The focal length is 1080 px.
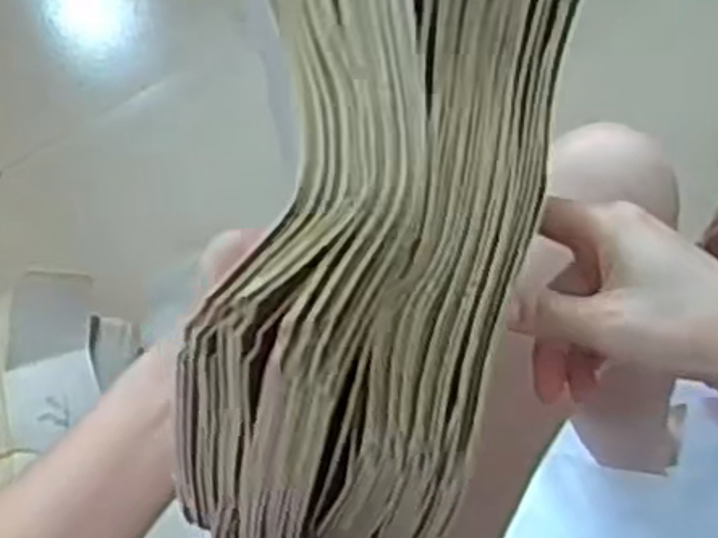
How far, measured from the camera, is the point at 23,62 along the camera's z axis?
1185mm

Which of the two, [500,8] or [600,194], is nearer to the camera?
[500,8]

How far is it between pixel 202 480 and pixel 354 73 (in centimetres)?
16.8

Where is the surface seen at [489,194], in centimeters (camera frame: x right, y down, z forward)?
(5.0, -2.8, 40.8)

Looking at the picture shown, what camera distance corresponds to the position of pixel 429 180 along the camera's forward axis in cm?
40.4

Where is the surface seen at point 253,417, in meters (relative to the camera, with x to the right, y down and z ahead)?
(-0.037, 0.052, 0.378)

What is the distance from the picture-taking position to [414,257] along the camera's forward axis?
1.293 feet

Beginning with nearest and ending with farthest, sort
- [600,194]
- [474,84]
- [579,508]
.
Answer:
[474,84] < [600,194] < [579,508]

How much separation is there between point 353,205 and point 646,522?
1.712 ft

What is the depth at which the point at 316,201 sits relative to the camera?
0.385 metres

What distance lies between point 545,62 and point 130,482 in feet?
0.828

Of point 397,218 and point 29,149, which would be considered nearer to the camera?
point 397,218

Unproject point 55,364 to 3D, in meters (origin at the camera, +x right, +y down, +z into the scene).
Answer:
(-0.251, 0.079, 0.902)

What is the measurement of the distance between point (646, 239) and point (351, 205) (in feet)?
0.397

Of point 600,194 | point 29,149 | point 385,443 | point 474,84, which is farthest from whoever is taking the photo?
point 29,149

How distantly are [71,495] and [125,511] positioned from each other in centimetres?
2.6

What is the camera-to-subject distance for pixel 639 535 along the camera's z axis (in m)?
0.809

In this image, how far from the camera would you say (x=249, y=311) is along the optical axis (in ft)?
1.183

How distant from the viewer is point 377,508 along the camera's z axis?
403mm

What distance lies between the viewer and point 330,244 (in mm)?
374

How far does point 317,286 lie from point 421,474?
0.252 ft

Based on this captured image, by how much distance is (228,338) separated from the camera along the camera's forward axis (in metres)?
0.363

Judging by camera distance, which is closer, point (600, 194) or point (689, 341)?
point (689, 341)
